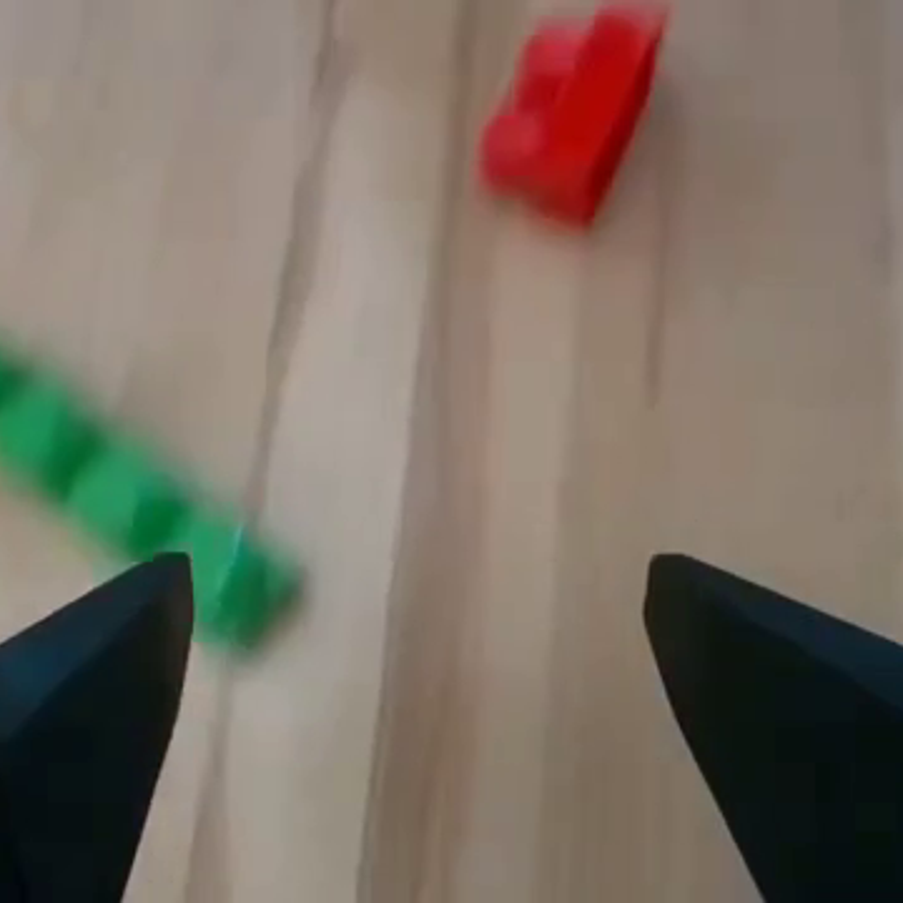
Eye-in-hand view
At what distance from the camera does the long green brick near column 111, row 490 appear? Report lengths in mm. Just the number.
217
The long green brick near column 111, row 490 is to the right of the end effector, true?
no
